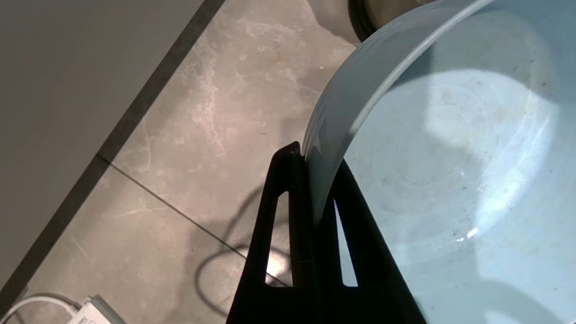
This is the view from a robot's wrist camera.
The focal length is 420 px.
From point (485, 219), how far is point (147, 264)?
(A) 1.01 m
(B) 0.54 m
(B) 0.54 m
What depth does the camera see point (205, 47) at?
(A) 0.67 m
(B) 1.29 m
(A) 0.67 m
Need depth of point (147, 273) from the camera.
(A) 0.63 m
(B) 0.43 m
(A) 0.63 m
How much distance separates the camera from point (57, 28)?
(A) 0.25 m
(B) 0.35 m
(B) 0.35 m
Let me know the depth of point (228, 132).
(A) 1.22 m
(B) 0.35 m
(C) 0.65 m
(C) 0.65 m
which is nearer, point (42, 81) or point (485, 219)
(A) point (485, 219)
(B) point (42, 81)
(A) point (485, 219)
